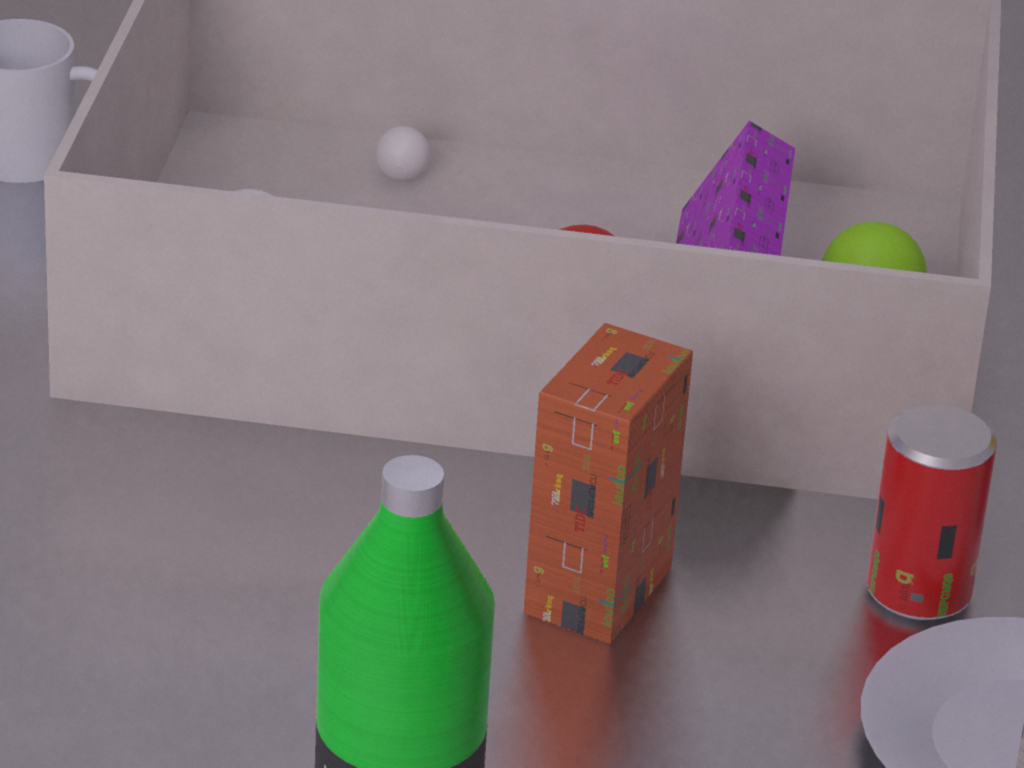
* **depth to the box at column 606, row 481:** 6.5 feet
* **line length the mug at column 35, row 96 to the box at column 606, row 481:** 2.1 feet
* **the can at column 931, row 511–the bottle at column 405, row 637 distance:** 1.6 feet
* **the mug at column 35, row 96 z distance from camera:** 7.9 feet
